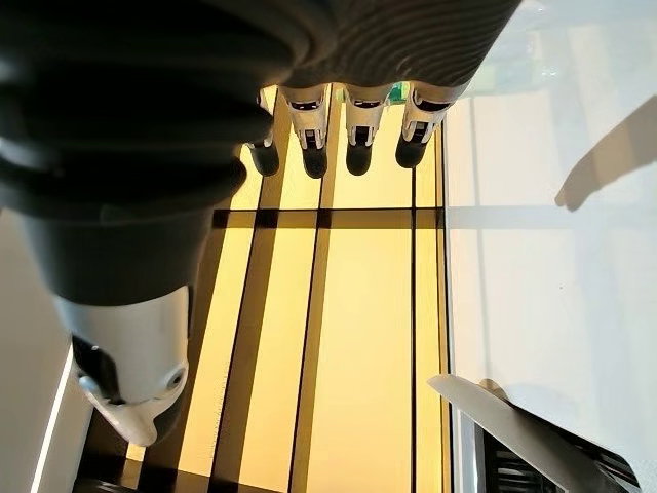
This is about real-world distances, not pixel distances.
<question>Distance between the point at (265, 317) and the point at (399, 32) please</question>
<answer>799 millimetres</answer>
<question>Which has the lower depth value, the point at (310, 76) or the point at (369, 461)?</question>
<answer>the point at (310, 76)</answer>
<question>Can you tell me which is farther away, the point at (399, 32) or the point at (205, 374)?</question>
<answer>the point at (205, 374)</answer>
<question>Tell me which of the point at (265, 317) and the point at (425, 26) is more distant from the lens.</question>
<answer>the point at (265, 317)</answer>
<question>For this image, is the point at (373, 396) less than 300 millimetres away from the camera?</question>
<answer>no</answer>
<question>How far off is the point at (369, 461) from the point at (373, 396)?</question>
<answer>129 millimetres</answer>
